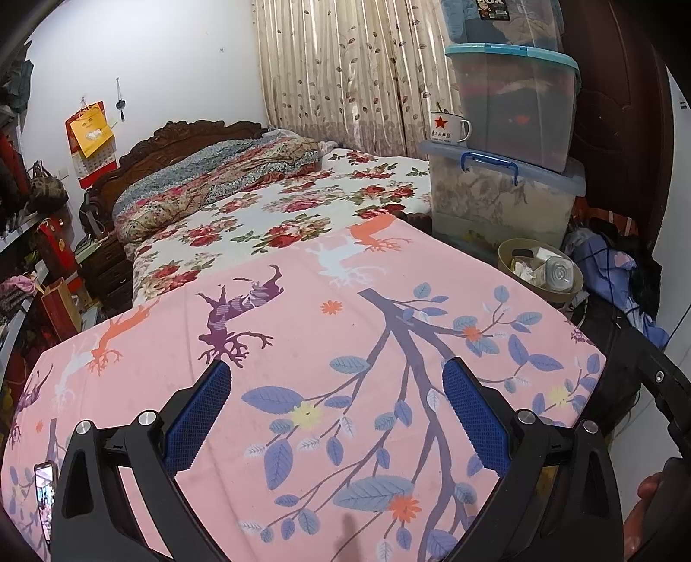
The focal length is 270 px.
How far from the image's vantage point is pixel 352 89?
134.9 centimetres

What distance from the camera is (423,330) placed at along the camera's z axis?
13.37 inches

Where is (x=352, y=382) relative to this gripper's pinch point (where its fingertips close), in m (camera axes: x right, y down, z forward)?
(0.016, 0.069, 0.158)

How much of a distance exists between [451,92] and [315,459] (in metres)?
1.468

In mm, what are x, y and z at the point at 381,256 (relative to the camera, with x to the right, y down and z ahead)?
(83, -67, 511)

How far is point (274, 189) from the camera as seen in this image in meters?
1.320

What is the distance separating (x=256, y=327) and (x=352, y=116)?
1.664m

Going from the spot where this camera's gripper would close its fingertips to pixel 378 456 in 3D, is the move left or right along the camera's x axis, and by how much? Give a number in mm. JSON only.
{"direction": "right", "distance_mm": 39}

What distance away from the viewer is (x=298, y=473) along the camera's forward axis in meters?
0.207

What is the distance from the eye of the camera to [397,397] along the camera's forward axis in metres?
0.266

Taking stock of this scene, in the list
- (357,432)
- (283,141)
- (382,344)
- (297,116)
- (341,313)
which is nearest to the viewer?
(357,432)

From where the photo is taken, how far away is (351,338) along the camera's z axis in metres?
0.344

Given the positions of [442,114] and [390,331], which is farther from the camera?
[442,114]

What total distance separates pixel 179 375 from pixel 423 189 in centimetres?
107.8

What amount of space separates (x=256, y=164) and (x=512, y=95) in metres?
1.473

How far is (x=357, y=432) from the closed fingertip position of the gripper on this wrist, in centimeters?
15.3

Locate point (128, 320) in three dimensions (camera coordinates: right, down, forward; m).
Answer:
(-0.459, 0.065, 0.441)

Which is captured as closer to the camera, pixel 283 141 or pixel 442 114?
pixel 442 114

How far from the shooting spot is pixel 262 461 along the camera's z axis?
0.216m

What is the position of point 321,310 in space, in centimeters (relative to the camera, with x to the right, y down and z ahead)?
(-2.5, 3.0, 39.7)

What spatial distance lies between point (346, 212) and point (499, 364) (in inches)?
28.73

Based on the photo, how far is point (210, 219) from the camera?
1.106 meters

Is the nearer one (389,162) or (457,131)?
(457,131)

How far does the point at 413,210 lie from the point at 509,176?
39.9 centimetres

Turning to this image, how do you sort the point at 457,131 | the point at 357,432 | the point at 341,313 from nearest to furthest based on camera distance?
the point at 357,432, the point at 341,313, the point at 457,131

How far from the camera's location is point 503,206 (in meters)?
0.546

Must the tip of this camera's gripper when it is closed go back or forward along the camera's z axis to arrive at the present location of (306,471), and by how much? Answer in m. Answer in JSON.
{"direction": "forward", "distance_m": 0.077}
